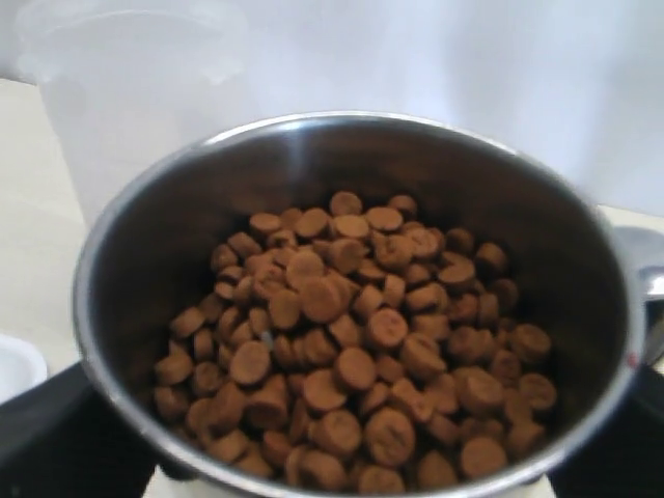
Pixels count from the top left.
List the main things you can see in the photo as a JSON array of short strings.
["round metal container", "brown pellets", "translucent plastic container", "white round object at the left edge", "shiny metal object at the right edge", "dark gripper fingers"]
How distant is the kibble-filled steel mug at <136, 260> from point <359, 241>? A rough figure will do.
4 cm.
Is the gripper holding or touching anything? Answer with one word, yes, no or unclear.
Yes
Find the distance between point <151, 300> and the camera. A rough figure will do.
10 cm.
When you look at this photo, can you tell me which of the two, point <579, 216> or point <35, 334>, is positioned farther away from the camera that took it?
Point <35, 334>.
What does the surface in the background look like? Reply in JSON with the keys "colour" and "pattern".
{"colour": "cream", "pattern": "plain"}
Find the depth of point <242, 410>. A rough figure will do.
8 cm.
